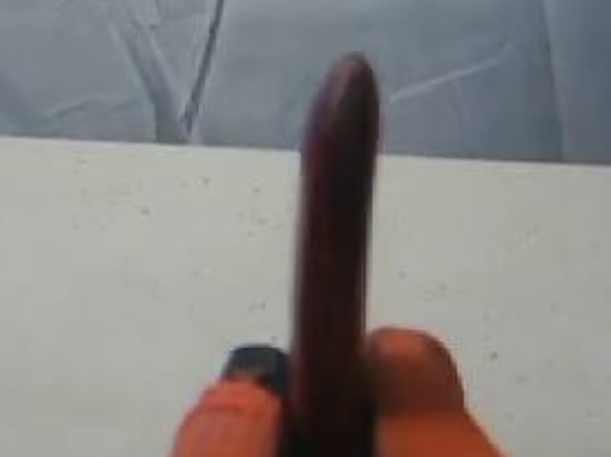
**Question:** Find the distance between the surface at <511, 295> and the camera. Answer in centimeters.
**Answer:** 41.3

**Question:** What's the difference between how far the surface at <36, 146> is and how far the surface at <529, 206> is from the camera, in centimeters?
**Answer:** 12.7

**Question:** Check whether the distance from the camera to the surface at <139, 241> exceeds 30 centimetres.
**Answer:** Yes.

